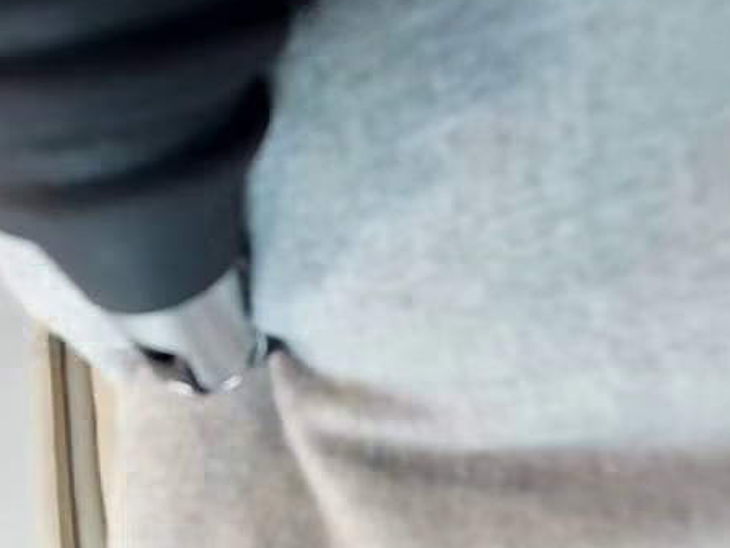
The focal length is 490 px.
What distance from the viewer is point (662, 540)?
0.095 m

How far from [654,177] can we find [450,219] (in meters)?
0.046

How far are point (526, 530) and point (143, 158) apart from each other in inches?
3.73

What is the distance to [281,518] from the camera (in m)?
0.099

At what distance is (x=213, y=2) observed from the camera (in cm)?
6.4

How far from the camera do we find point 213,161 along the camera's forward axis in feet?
0.236

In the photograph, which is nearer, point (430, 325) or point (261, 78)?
point (261, 78)

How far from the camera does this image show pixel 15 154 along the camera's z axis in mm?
60

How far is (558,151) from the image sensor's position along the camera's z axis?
1.84 inches

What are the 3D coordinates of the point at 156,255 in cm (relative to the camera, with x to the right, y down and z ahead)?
(-3.5, -0.3, 7.8)

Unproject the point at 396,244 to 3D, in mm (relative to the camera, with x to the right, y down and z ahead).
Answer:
(6, -6, 93)

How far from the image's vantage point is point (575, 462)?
0.101 metres

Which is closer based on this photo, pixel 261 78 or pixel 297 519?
pixel 261 78

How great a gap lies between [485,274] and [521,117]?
0.091ft

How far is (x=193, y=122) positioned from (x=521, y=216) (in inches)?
2.27

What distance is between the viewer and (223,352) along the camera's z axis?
0.325 feet

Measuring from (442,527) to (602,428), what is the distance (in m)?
0.035

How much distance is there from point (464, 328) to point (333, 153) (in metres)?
0.041

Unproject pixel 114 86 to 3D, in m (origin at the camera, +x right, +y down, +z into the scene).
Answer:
(-0.032, -0.024, 0.058)

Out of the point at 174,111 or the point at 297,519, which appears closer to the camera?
the point at 174,111

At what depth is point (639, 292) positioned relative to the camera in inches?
3.91

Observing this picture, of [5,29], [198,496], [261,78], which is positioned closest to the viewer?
[5,29]

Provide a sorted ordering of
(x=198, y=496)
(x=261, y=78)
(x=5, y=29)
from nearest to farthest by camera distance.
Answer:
1. (x=5, y=29)
2. (x=261, y=78)
3. (x=198, y=496)
